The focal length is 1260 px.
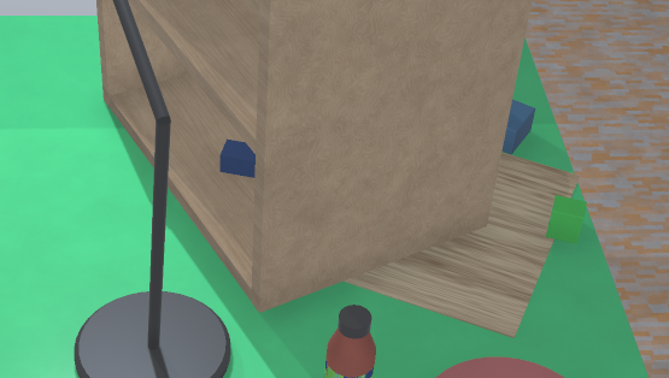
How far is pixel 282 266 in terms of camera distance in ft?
4.239

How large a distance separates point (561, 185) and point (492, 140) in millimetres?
194

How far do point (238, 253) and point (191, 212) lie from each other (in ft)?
0.297

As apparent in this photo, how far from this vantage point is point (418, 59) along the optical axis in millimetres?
1209

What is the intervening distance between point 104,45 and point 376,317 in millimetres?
477

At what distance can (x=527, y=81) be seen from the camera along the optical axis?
5.466 feet

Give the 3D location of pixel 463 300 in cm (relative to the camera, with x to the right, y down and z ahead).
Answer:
(13.9, 12.0, 135.2)

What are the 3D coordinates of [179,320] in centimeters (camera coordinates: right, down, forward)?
(-15.9, 13.5, 128.1)

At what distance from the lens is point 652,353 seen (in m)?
2.486

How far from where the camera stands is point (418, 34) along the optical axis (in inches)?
46.75

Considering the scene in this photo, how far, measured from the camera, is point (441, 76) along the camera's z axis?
1.242 meters

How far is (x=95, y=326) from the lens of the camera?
126.7 cm

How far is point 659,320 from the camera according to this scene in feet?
8.382
